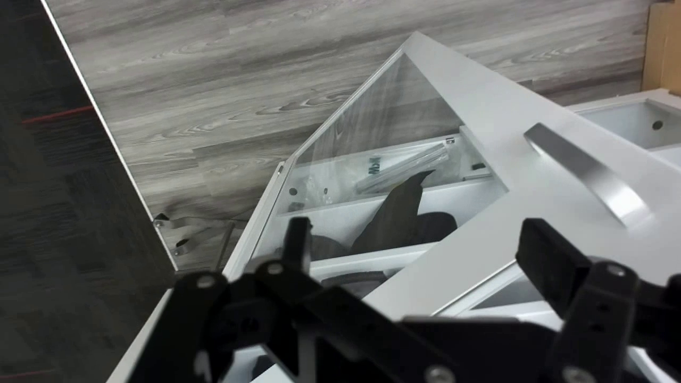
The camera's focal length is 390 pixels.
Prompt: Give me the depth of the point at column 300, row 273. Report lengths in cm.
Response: approximately 11.3 centimetres

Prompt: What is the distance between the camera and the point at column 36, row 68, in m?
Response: approximately 1.370 metres

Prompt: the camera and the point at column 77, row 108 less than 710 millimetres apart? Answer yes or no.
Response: no

